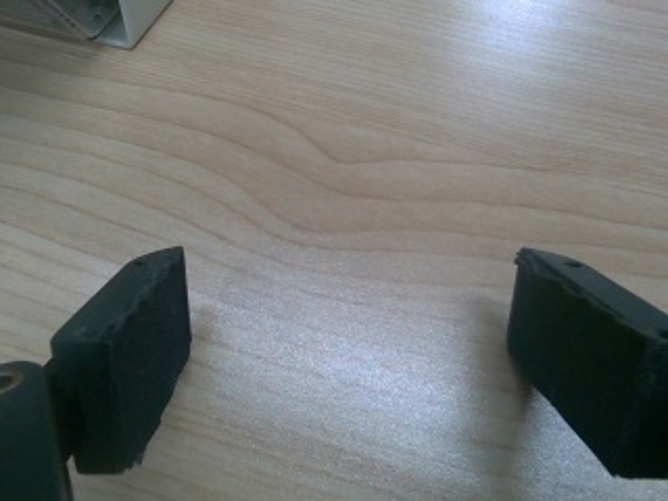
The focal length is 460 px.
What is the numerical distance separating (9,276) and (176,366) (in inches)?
2.34

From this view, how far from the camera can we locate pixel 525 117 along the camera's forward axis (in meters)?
0.145

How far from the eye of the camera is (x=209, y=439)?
0.096 metres

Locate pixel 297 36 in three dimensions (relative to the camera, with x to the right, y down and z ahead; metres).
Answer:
(-0.013, -0.075, 0.159)

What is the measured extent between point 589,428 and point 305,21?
15.1 cm

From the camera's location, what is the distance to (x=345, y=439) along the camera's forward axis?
3.85 inches

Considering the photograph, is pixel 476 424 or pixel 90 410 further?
pixel 476 424

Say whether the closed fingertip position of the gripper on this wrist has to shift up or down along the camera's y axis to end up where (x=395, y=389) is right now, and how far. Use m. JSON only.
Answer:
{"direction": "down", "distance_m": 0.025}

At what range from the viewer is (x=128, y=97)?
141 millimetres

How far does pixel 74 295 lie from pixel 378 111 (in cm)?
10.2

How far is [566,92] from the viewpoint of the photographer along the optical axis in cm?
15.1

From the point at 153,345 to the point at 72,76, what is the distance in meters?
0.118

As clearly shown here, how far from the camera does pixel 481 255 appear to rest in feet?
0.398

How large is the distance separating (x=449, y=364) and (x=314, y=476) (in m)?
0.039

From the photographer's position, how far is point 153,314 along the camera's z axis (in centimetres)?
7.3

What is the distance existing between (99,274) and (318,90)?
0.284 ft

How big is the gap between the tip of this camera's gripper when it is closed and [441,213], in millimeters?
34

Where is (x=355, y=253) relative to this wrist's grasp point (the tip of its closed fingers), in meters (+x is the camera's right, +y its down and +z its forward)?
(0.003, -0.006, 0.006)

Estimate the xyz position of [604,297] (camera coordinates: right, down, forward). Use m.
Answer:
(0.042, 0.007, 0.073)

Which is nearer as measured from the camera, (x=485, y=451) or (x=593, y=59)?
(x=485, y=451)

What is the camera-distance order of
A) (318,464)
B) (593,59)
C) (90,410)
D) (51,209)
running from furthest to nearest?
(593,59) → (51,209) → (318,464) → (90,410)

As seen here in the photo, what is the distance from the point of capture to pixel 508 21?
166mm

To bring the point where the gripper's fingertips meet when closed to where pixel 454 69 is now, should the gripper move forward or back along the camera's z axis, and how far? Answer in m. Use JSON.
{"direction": "forward", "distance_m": 0.041}

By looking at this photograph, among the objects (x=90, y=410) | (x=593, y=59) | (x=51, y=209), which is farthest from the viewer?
(x=593, y=59)

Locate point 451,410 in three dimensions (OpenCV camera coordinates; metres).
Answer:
(0.026, 0.035, 0.102)

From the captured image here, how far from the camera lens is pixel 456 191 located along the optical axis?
131 mm
